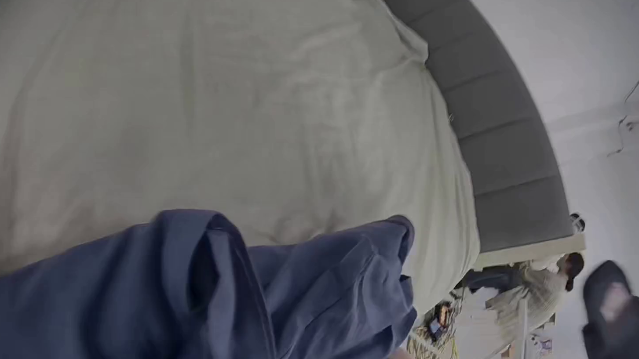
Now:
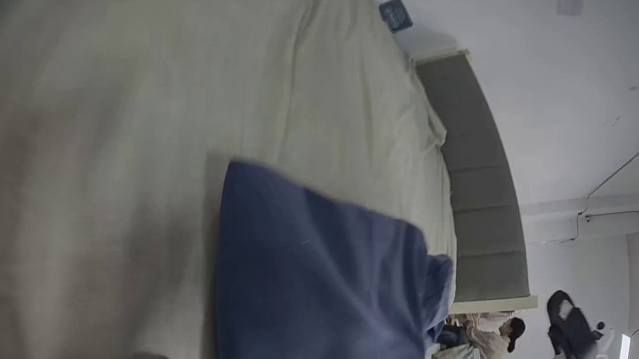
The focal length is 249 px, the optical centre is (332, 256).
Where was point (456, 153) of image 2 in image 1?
[446, 66]
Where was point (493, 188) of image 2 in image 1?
[502, 99]
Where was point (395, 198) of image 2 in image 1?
[276, 156]
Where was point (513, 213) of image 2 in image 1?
[536, 127]
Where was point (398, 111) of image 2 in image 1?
[305, 36]
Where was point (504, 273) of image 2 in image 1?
[539, 208]
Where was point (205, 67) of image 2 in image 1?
out of view
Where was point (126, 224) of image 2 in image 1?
out of view
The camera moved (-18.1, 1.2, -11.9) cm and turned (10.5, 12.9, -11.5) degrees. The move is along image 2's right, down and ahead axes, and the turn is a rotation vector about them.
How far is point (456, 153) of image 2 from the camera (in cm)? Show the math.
Same point in image 1: (446, 66)
Lens distortion: too large to triangulate
Estimated depth ≈ 82.5 cm
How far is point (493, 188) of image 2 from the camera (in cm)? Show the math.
Same point in image 1: (502, 99)
Lens distortion: too large to triangulate
Estimated depth ≈ 75.4 cm
